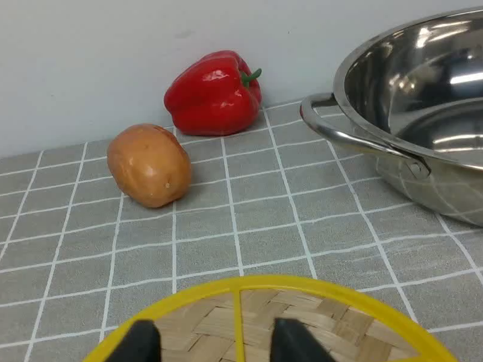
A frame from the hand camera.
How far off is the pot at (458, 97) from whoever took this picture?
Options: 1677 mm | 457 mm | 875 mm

457 mm

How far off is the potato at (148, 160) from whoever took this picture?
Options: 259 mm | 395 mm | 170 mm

395 mm

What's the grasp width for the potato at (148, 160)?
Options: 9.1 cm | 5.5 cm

5.5 cm

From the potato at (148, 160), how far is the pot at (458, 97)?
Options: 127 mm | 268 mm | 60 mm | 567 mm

268 mm

